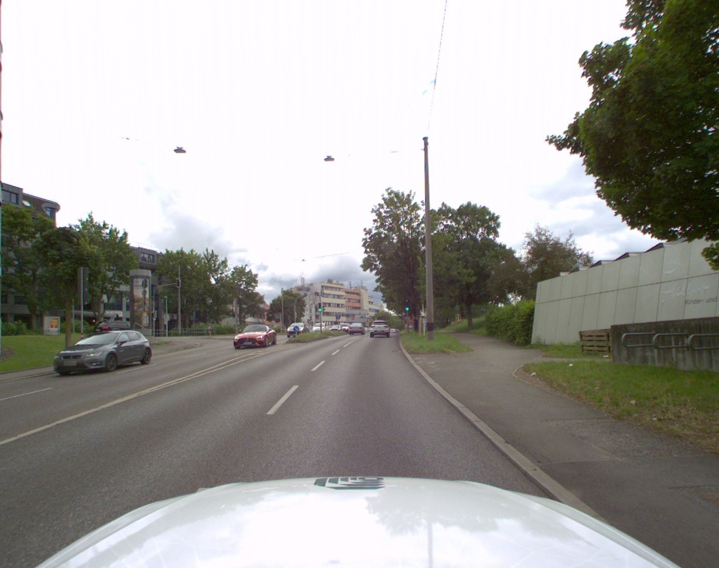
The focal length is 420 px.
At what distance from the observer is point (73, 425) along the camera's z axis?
19.5 feet

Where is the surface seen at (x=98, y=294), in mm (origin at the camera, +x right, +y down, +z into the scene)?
(-13627, 600, 21571)

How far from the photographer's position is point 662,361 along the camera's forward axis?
9534 mm

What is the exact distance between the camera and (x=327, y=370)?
1265 centimetres

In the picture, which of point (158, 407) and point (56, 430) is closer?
point (56, 430)

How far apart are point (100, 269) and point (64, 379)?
8.85 meters

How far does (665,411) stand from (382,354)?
1315cm

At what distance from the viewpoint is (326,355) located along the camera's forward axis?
59.6ft

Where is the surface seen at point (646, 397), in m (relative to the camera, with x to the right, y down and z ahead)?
(4.59, 1.82, 6.89)

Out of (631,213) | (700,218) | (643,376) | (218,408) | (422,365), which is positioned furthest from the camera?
(422,365)

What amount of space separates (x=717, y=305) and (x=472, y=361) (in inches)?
257

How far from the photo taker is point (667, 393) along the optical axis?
272 inches

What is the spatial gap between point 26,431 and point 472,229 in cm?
3896

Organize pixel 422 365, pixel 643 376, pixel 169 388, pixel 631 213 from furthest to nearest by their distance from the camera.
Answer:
pixel 422 365 → pixel 169 388 → pixel 643 376 → pixel 631 213

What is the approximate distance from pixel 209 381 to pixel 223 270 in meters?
65.5

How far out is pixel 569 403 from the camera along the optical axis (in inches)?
273

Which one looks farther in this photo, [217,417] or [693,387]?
[693,387]

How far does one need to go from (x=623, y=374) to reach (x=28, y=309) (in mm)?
50910

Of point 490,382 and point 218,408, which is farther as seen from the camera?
point 490,382

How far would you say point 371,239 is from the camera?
33.7 meters

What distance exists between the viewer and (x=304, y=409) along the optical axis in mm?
7061

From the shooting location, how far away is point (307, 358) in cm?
1668

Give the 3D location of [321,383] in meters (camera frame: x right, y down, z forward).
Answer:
(-0.91, 2.33, 9.76)
